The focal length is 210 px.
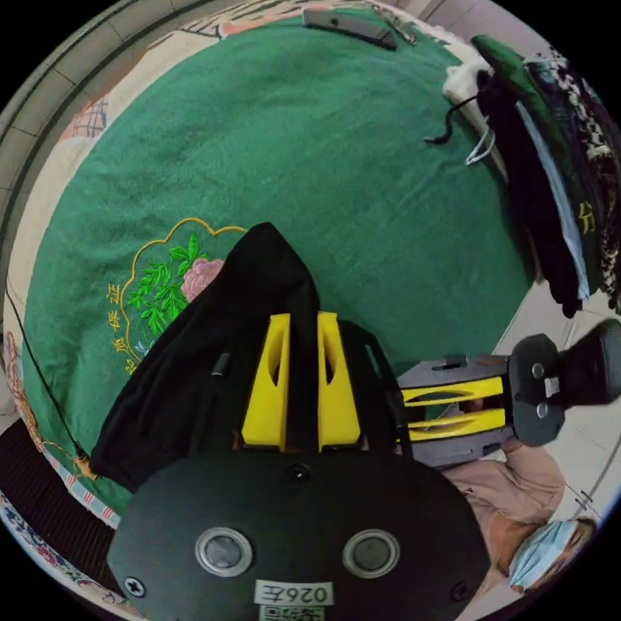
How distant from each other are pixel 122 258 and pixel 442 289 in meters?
0.44

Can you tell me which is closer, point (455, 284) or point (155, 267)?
point (155, 267)

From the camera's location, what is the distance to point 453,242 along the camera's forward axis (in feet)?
0.83

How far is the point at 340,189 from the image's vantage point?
0.22 meters

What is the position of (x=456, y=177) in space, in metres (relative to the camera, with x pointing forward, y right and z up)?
(0.239, 0.230, 0.210)

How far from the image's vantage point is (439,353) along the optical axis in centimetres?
28.0

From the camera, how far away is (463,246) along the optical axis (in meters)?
0.26

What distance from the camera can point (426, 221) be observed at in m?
0.24

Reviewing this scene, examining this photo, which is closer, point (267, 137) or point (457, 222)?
point (267, 137)

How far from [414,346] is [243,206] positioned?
0.931 feet

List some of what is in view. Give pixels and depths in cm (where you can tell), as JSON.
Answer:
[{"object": "green embroidered blanket", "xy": [317, 141], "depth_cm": 20.3}, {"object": "black pants", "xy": [192, 339]}]

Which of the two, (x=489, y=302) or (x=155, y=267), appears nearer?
(x=155, y=267)

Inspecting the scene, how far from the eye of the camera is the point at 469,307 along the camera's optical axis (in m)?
0.27

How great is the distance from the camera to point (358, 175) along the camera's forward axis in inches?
8.56

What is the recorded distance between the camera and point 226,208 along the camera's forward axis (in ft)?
0.68

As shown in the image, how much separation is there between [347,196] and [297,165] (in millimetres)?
70

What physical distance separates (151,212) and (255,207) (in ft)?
0.44

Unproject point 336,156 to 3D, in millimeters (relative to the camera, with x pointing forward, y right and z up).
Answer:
(210, 32, 185)
